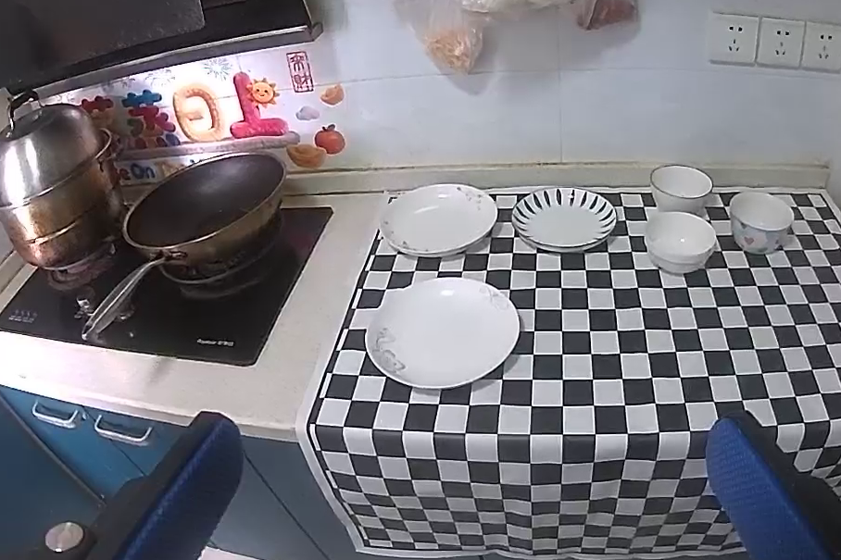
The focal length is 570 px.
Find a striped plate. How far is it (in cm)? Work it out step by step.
Location: (564, 218)
Edge pixels: (512, 218), (617, 222)
Size in pixels = √((617 − 512)² + (222 − 218)²) = 105 px
True size ≈ 20.1 cm
Depth = focal length × true size ÷ size in pixels = 570 × 20.1 ÷ 105 = 109.1 cm
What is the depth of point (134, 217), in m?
0.961
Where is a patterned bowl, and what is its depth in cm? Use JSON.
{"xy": [761, 221], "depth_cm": 100.9}
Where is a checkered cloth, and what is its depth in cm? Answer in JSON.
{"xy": [653, 387], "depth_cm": 77.1}
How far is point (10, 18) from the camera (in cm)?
78.5
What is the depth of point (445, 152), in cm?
117.6
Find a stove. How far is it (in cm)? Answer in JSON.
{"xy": [170, 302], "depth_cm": 99.5}
